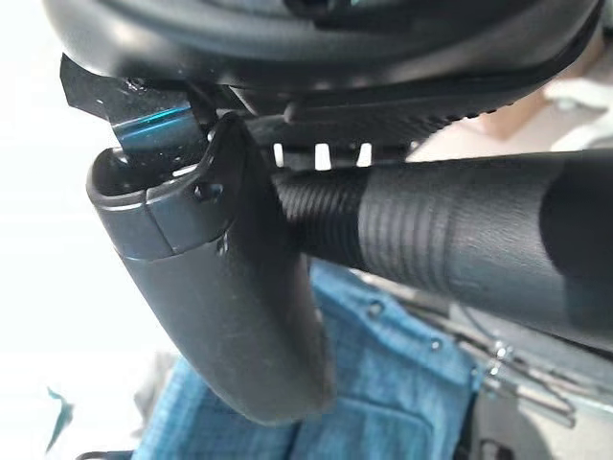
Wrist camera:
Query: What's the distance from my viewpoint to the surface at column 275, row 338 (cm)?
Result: 7.2 cm
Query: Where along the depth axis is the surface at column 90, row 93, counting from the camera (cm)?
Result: 5.5 cm
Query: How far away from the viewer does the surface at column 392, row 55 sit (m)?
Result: 0.048 m
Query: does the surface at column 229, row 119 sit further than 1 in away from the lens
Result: yes
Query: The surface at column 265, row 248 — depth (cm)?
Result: 6.5 cm
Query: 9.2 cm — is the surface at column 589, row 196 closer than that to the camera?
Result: yes
